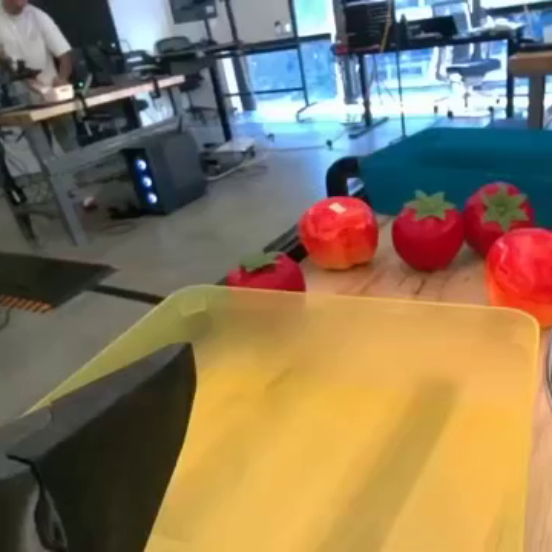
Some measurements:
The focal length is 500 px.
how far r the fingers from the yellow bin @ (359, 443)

20.9 cm

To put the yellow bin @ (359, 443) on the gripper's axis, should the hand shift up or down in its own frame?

down

